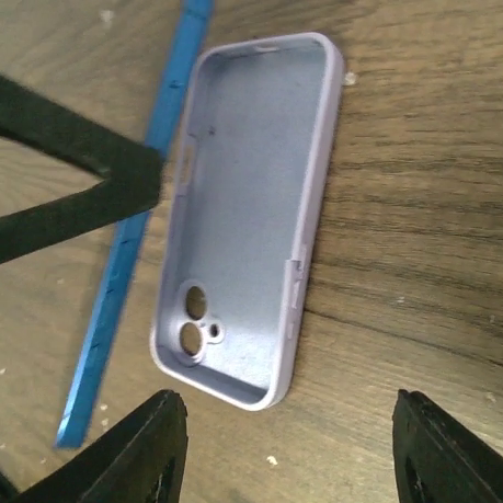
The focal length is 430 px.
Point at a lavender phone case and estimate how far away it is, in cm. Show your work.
Position in the image: (247, 208)
Edges: (211, 395), (274, 36)
Span in pixels = √((274 - 211)² + (395 - 36)²) = 364 px
True span ≈ 15.4 cm
Depth = focal length × true span / span in pixels = 430 × 15.4 / 364 = 18.2 cm
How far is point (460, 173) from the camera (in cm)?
14.0
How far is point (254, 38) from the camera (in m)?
0.198
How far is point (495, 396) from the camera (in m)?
0.129
